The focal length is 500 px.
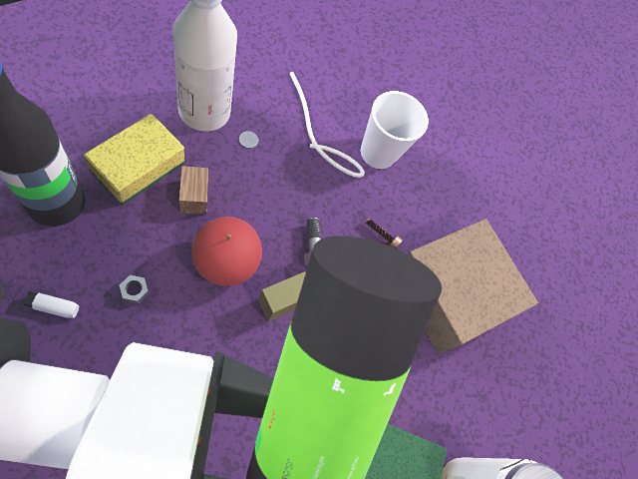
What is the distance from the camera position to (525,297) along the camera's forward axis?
0.566 meters

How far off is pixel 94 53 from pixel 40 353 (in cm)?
37.6

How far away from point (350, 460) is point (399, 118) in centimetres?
49.2

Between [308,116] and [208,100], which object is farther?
[308,116]

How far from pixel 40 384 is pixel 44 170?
0.280 m

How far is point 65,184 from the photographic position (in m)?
0.496

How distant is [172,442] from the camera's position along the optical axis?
0.227 metres

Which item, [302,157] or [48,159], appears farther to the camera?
[302,157]

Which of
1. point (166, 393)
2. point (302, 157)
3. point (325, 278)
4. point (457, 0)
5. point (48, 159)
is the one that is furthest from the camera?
point (457, 0)

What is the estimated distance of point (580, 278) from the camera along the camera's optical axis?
2.188 feet

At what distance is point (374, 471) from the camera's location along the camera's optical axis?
485mm

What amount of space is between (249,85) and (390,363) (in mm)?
540

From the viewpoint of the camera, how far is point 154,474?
0.211 m

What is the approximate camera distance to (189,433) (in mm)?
234

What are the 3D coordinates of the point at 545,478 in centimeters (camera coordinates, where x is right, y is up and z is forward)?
(18.7, -19.7, 41.5)

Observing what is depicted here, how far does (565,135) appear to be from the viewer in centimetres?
76.0

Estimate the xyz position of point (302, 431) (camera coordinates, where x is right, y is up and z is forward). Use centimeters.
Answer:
(-0.7, -8.7, 22.8)

